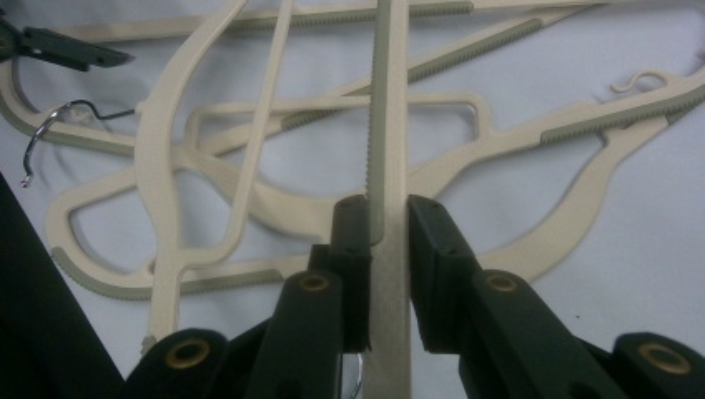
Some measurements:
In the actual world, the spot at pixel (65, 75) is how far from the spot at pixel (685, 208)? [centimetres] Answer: roughly 33.9 cm
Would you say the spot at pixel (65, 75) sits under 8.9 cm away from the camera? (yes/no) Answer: No.
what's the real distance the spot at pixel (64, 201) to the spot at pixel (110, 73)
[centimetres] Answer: approx 7.9 cm
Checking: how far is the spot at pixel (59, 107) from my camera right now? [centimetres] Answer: Depth: 20.9 cm.
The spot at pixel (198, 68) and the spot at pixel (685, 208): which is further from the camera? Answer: That would be the spot at pixel (198, 68).
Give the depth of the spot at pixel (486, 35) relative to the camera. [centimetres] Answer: Roughly 19.5 cm.
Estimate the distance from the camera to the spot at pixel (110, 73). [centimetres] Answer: Estimated at 21.2 cm.
